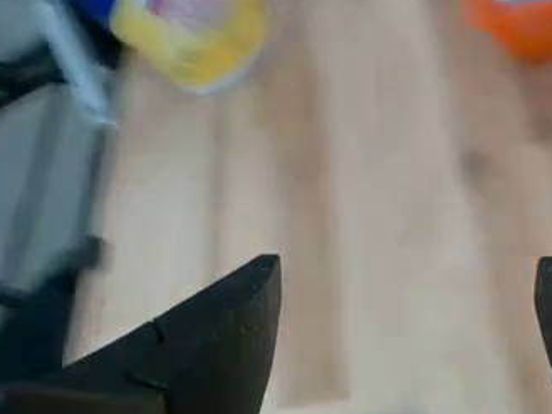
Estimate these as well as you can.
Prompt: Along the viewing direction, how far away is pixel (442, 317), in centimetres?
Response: 28.4 cm

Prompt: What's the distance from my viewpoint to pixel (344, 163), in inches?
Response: 14.5 in

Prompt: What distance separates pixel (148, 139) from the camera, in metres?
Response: 0.512 m

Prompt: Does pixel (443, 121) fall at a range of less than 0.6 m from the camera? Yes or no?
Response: yes

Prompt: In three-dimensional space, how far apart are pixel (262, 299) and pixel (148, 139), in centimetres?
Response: 44.1 cm

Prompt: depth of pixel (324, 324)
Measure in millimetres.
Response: 325 mm

